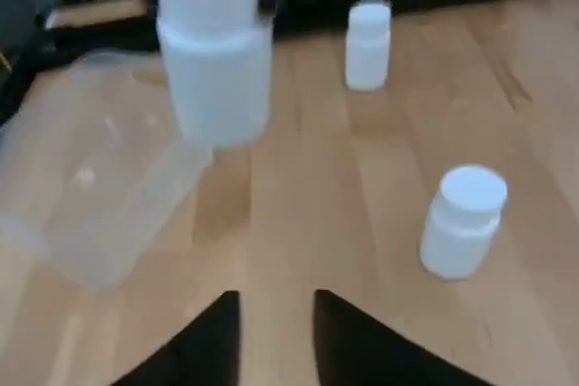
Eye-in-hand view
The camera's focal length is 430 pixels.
After a horizontal flip of the picture, which one should I tell a viewer is the rightmost, the white cap at <373, 27> or the bottle at <463, 221>?
A. the bottle
B. the white cap

B. the white cap

Using screen coordinates where y increases downward, is the dy needed to move a cursor from the white cap at <373, 27> to the bottle at <463, 221> positive or negative?
A. positive
B. negative

A. positive

Excluding the object nearer the left edge of the view, which one remains, the white cap at <373, 27> or the bottle at <463, 221>?
A. the white cap
B. the bottle

B. the bottle

If the camera fired its flash, would the bottle at <463, 221> catch more of that light than the white cap at <373, 27>?
A. no
B. yes

B. yes

A caption banner slides in from one edge of the photo. From which edge, bottom or top, must it come to cover the bottle at <463, 221> before the white cap at <373, 27>?
A. top
B. bottom

B. bottom

